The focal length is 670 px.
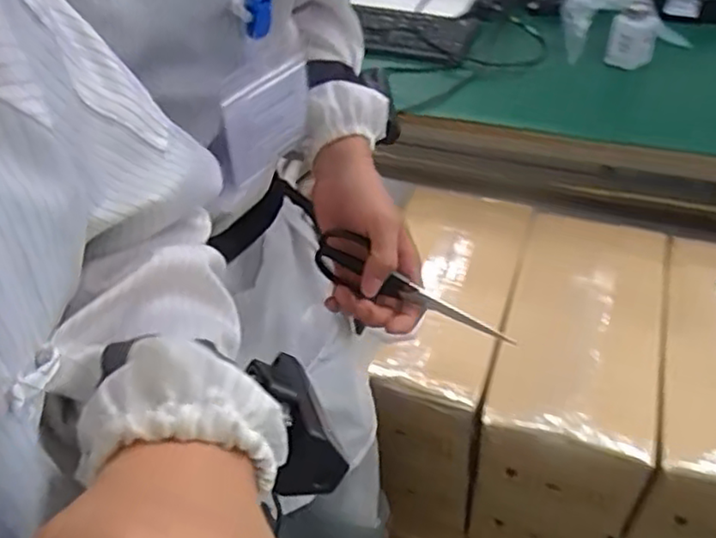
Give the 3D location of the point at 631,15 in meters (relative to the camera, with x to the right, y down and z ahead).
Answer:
(0.463, -0.430, 1.139)

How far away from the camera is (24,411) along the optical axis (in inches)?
8.66

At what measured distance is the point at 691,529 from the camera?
825 millimetres

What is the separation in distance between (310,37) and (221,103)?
16.5 centimetres

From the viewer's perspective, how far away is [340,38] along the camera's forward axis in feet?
1.974

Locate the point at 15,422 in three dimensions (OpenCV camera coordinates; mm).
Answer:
(-111, 50, 218)

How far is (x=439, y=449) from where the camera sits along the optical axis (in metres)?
0.935

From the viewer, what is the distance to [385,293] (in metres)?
0.532

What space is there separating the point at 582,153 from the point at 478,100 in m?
0.194

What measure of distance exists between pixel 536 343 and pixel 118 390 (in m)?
0.797

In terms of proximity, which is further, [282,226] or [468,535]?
[468,535]

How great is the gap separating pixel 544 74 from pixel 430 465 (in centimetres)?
70.9

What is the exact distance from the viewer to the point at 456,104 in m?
1.114

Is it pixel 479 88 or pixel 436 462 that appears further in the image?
pixel 479 88

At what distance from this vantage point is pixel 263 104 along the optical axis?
0.501 metres

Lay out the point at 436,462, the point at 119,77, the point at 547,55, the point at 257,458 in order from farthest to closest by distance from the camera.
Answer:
1. the point at 547,55
2. the point at 436,462
3. the point at 119,77
4. the point at 257,458

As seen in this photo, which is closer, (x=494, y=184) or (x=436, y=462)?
(x=436, y=462)

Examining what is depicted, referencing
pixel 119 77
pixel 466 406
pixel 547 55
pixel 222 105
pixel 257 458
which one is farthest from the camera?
pixel 547 55

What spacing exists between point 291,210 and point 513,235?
0.550 metres

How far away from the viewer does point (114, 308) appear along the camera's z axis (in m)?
0.302

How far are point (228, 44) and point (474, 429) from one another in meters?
0.589

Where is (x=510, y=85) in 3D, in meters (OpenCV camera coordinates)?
(0.266, -0.320, 1.173)

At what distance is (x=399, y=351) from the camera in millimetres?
890
